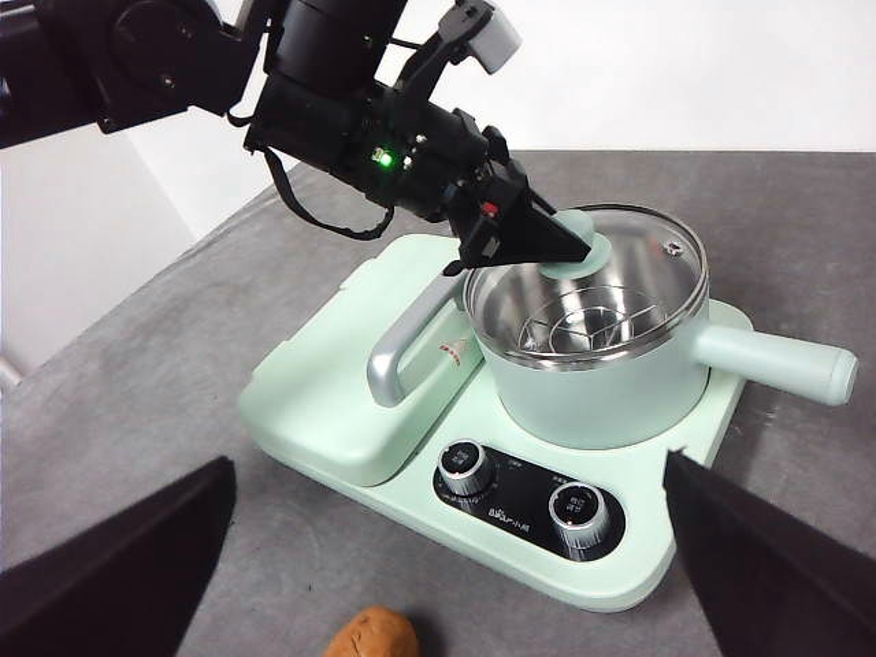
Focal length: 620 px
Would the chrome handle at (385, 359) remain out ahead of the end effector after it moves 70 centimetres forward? no
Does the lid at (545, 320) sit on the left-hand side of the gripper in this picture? no
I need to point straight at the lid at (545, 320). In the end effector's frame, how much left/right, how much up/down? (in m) right 0.067 and down 0.079
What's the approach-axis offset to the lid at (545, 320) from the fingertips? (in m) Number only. 0.297
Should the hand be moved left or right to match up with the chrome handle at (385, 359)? left
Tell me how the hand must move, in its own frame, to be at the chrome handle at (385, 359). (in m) left 0.046, down 0.108 and forward 0.295
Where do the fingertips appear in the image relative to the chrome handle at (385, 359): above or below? below
